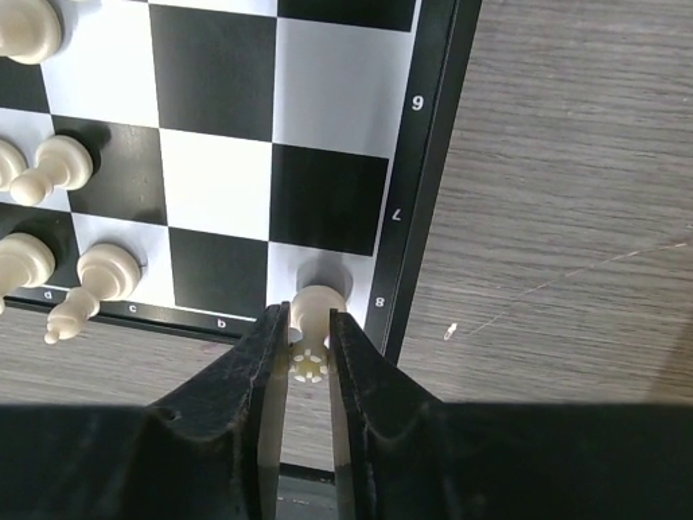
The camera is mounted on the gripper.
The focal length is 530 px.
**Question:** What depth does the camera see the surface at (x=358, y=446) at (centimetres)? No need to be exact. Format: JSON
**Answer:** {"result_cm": 7}

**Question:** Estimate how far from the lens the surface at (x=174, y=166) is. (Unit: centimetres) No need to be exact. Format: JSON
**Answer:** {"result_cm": 15}

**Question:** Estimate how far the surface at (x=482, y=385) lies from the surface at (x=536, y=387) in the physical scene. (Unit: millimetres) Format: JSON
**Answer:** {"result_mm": 20}

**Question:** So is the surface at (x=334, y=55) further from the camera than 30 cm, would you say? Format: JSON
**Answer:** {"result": false}

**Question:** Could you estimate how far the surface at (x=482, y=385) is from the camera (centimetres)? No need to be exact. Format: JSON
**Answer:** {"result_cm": 21}

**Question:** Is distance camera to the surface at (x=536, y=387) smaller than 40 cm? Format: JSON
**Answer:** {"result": true}

